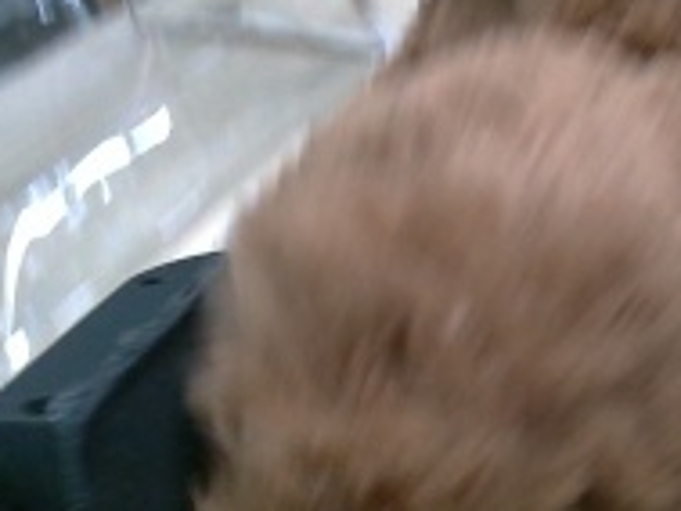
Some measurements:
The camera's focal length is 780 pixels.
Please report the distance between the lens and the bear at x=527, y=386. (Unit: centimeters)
7.7
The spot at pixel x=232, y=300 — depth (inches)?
3.4
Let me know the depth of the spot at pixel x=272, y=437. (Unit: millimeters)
79
